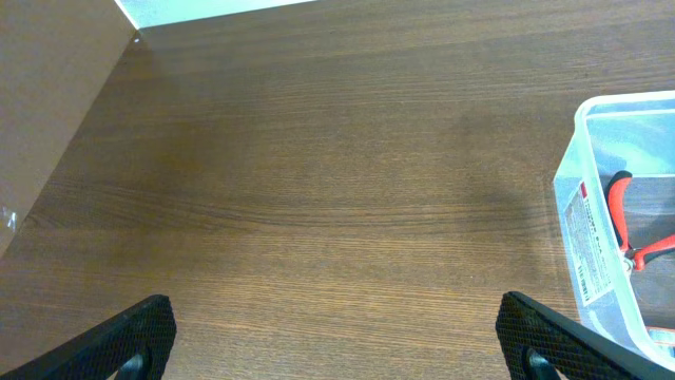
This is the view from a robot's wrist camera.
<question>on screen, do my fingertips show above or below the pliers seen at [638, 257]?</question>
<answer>The fingertips appear below the pliers seen at [638, 257] in the picture.</answer>
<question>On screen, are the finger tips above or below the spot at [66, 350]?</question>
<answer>In the frame, the finger tips are above the spot at [66, 350].</answer>
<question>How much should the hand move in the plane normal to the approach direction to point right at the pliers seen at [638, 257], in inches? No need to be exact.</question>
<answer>Go 10 inches to the right and 4 inches down.</answer>
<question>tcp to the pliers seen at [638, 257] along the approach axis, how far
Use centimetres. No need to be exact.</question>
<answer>The pliers seen at [638, 257]: 15 centimetres.</answer>
